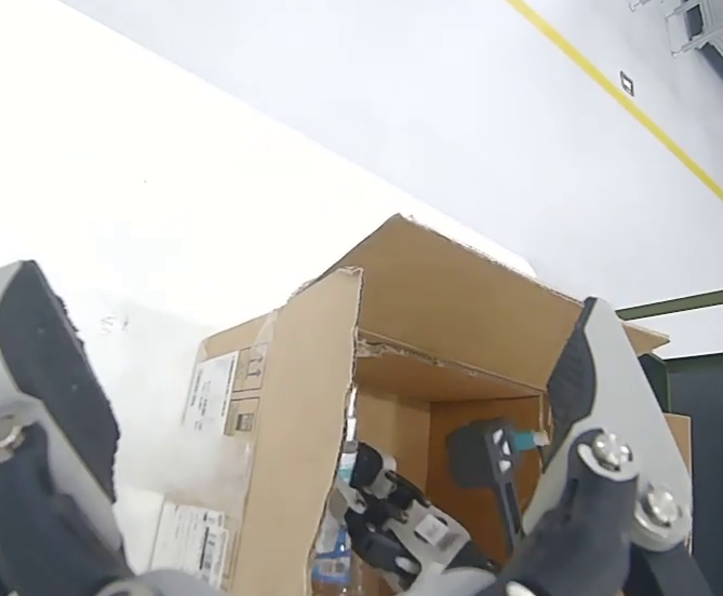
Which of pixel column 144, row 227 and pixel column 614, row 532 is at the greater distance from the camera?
pixel column 144, row 227
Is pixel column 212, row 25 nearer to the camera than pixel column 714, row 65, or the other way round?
pixel column 212, row 25
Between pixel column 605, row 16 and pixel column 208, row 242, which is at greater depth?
pixel column 605, row 16
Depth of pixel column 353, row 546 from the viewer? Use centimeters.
38.1 centimeters
